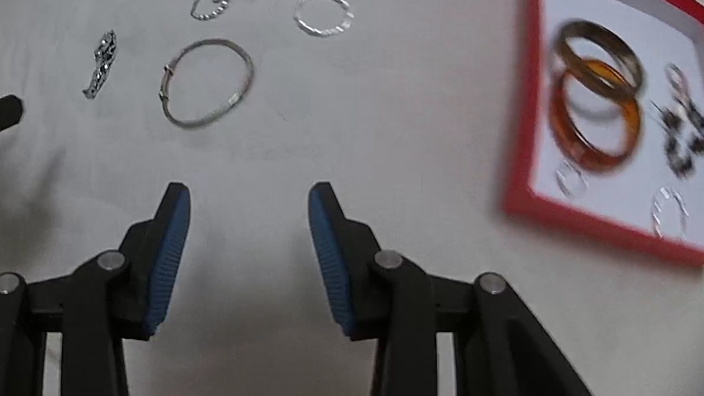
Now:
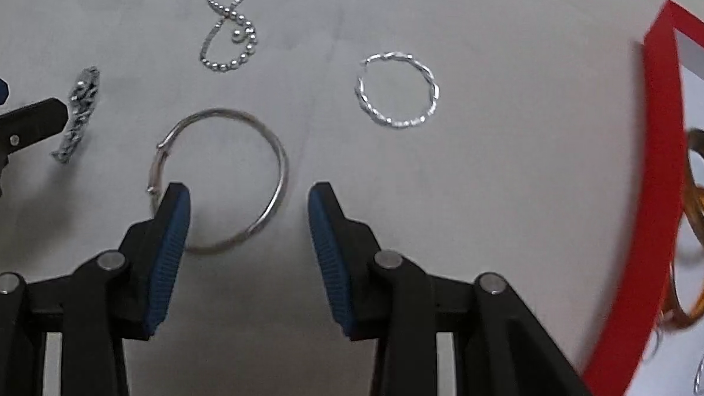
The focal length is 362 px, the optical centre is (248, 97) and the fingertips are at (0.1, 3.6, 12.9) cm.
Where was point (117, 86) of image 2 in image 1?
[131, 40]
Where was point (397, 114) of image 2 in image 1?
[323, 27]
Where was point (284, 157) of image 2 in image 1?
[250, 61]
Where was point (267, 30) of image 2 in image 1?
out of view
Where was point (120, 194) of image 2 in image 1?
[139, 105]
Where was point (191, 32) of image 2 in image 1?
[182, 0]
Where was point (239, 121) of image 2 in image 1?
[219, 45]
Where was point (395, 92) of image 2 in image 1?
[321, 15]
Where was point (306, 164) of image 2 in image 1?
[265, 64]
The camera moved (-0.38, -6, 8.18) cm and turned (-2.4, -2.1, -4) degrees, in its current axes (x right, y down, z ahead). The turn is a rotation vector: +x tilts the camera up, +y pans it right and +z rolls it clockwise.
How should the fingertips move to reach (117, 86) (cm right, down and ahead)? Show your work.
Match in image 1: (131, 40)
Lens distortion: small
With the camera's turn undone = (131, 40) rotated by (2.4, 2.1, 4) degrees = (149, 18)
Shift in y = 18 - 86 = -68 px
Pixels from centre = 18 - 97 = -79 px
Depth = (focal length * move down - pixels from centre * move ahead) / shift = (362 * (-6) - (-79) * 8.18) / (-68) = (-2172 - (-646.22)) / (-68) = -1525.78 / (-68) = 22.4 cm
Right of the camera ≈ -8.5 cm
Down from the camera ≈ -0.7 cm
From the fingertips = (right, down, depth) - fingertips = (-8.5, -0.7, 22.4) - (0.1, 3.6, 12.9) = (-8.6, -4.3, 9.5) cm
Would closing now pinch that exact spot? no
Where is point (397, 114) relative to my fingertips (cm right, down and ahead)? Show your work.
Match in image 1: (323, 27)
Lens distortion: small
With the camera's turn undone = (323, 27) rotated by (2.4, 2.1, 4) degrees = (343, 16)
Shift in y = 16 - 114 = -98 px
Pixels from centre = 16 - 97 = -81 px
Depth = (focal length * move down - pixels from centre * move ahead) / shift = (362 * (-6) - (-81) * 8.18) / (-98) = (-2172 - (-662.58)) / (-98) = -1509.42 / (-98) = 15.4 cm
Right of the camera ≈ 6.8 cm
Down from the camera ≈ 0.8 cm
From the fingertips = (right, down, depth) - fingertips = (6.8, 0.8, 15.4) - (0.1, 3.6, 12.9) = (6.7, -2.8, 2.5) cm
Would closing now pinch that exact spot? no
